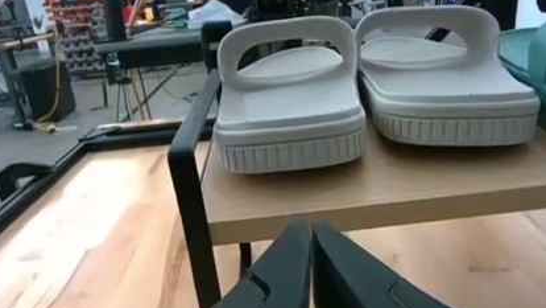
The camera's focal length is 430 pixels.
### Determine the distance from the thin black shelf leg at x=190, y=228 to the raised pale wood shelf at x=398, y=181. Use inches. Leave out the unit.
4.1

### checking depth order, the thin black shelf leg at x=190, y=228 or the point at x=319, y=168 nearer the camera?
thin black shelf leg at x=190, y=228

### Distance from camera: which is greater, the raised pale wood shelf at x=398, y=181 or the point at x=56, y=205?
point at x=56, y=205

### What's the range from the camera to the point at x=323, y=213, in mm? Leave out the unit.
198

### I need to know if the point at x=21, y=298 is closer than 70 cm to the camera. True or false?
true

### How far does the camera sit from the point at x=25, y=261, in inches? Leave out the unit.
14.9

